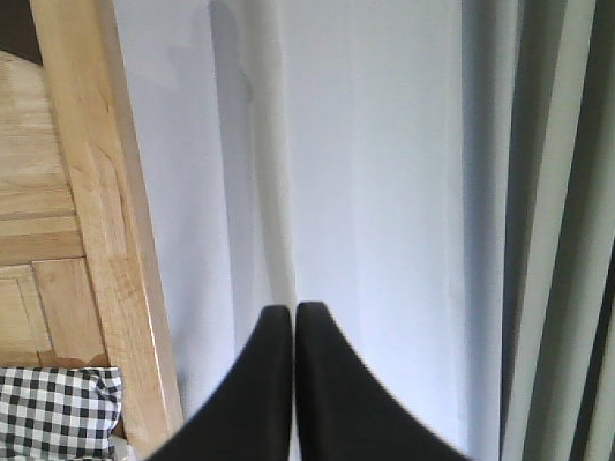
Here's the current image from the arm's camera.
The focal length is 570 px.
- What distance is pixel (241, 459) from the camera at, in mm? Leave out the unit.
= 68
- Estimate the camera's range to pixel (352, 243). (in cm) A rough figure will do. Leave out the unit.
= 77
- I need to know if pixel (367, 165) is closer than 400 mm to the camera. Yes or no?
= no
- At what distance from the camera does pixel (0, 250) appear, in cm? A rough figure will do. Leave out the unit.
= 65
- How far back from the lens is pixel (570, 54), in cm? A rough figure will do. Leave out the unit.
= 75
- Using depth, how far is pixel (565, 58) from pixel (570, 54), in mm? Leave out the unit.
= 7
